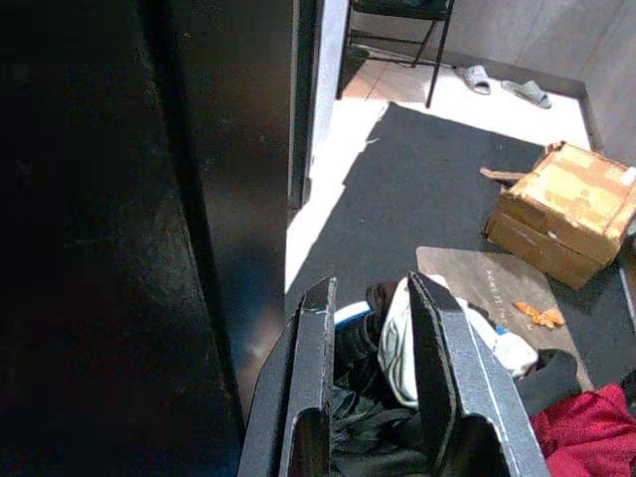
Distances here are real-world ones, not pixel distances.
spatial distance pixel (394, 336) to pixel (513, 275): 89 centimeters
spatial distance pixel (289, 419) to pixel (446, 358): 3 centimeters
spatial distance pixel (439, 331) to pixel (476, 453): 2 centimeters
pixel (476, 453) z-depth: 7 centimeters
pixel (289, 419) camera range: 7 centimeters
camera distance pixel (395, 339) minus pixel (439, 331): 30 centimeters
depth at pixel (394, 336): 39 centimeters
sensor-to-pixel (446, 358) distance: 8 centimeters
